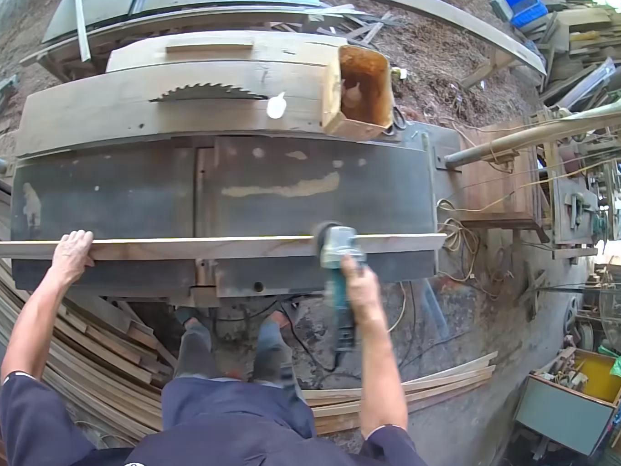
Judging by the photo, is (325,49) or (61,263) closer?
(61,263)

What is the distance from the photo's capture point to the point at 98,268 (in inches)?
21.26

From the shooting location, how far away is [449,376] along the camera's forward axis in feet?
5.489

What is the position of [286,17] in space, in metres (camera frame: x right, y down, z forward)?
(-0.086, -0.830, 0.841)

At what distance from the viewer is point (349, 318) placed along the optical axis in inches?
19.97

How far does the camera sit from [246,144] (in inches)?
24.07

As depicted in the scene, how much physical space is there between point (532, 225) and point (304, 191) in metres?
1.618

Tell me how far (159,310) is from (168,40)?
4.418 feet

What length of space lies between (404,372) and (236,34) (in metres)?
1.918

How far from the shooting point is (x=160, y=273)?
558mm

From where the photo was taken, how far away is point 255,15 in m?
0.809

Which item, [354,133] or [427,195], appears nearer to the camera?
[354,133]

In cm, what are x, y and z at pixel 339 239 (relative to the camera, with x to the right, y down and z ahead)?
(5.7, 1.2, 55.1)

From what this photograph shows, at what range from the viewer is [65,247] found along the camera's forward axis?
413 mm

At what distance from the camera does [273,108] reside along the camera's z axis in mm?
560

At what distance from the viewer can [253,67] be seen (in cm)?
57.3

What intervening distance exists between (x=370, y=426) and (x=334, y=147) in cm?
61.1

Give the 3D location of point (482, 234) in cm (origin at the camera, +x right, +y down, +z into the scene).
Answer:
(126.0, 1.0, 176.8)

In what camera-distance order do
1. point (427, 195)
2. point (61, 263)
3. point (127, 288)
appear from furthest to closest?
point (427, 195) > point (127, 288) > point (61, 263)

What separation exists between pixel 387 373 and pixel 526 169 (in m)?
1.566

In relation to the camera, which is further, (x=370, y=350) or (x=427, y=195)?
(x=427, y=195)

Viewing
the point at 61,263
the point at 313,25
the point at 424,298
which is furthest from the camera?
the point at 424,298

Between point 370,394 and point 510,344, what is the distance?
2366mm
